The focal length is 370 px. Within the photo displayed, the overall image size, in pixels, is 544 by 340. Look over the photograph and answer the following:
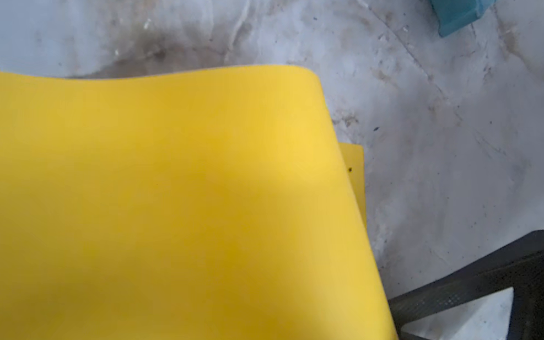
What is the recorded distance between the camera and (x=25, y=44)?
0.322 ft

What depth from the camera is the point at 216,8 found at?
0.446ft

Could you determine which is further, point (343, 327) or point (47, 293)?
point (343, 327)

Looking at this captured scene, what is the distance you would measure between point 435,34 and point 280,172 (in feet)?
0.451

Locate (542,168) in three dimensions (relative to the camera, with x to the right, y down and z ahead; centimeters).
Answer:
(17.6, 0.2, 26.9)

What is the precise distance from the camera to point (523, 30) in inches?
10.81

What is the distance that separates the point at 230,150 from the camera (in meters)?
0.117

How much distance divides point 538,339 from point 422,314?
4.5 centimetres

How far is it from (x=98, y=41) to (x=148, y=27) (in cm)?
1.7

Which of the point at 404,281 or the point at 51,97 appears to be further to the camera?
the point at 404,281

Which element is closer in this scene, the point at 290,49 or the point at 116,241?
the point at 116,241

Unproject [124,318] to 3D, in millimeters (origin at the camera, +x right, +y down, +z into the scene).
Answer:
(-41, 38, 94)

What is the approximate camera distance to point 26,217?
87mm

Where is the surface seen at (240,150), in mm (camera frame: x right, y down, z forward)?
(-10, -5, 118)

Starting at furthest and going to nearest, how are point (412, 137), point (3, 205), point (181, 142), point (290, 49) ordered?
1. point (412, 137)
2. point (290, 49)
3. point (181, 142)
4. point (3, 205)

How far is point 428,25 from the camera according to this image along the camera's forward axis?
0.693ft

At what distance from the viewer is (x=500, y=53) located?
0.828 ft

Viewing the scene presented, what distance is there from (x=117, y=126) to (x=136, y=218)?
0.025m

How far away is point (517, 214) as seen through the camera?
0.242 m

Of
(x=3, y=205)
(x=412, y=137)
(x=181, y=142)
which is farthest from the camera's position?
(x=412, y=137)

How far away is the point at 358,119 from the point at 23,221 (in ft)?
0.433

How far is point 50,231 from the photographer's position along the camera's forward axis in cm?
9.0

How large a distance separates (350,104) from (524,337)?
110 millimetres
